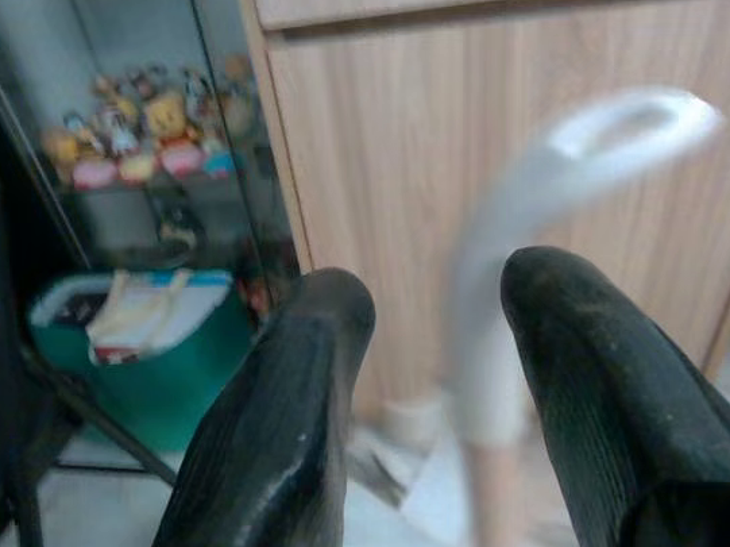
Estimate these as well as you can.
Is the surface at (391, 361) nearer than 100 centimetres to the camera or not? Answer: yes
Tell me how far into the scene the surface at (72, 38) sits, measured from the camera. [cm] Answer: 103.4 centimetres
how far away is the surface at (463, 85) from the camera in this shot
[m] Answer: 0.580 metres
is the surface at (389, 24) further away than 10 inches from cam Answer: yes
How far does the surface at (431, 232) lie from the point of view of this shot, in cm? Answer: 68.8 centimetres
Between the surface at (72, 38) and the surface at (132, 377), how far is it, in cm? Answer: 66.8 centimetres
